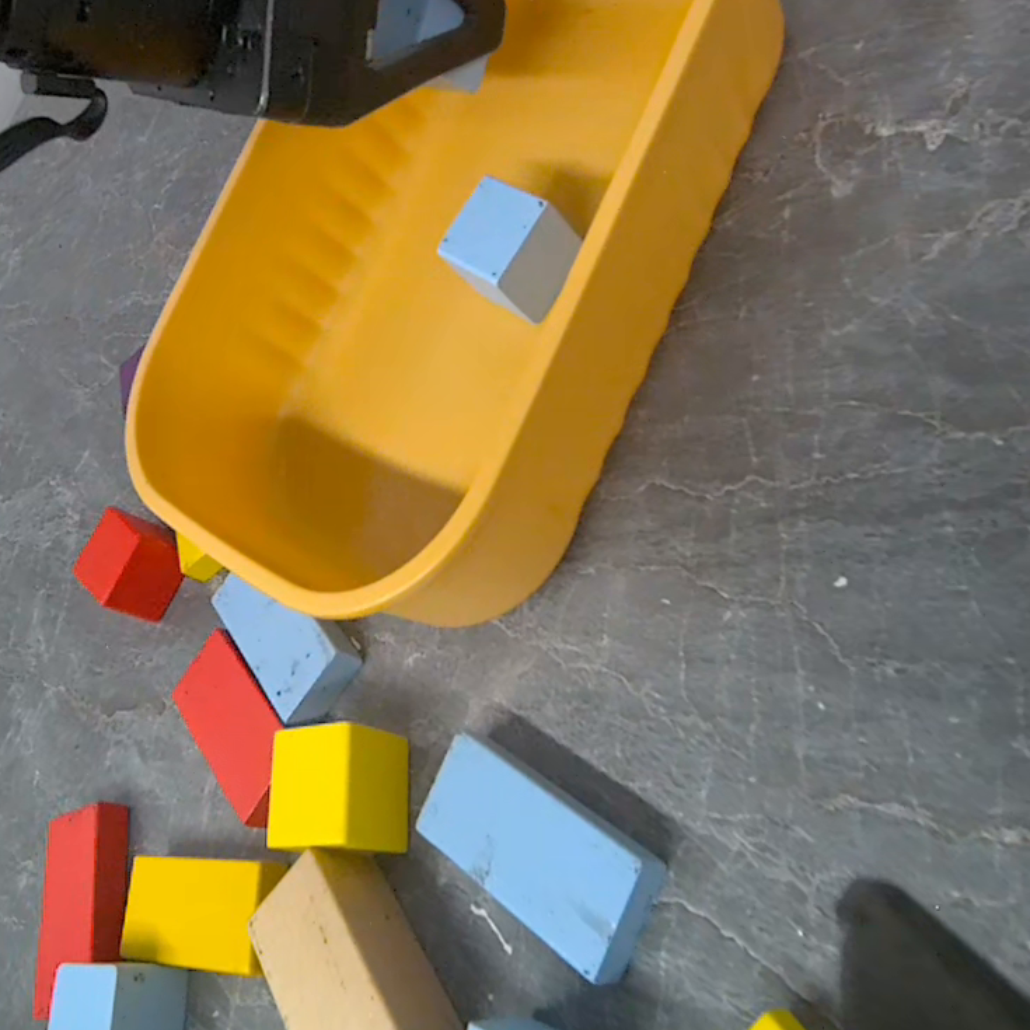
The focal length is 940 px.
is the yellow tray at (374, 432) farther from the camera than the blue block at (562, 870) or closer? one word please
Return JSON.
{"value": "farther"}

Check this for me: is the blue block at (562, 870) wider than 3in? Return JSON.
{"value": false}

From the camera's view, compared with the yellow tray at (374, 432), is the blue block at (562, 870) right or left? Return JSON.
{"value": "right"}

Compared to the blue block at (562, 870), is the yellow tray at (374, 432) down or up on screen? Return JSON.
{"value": "up"}

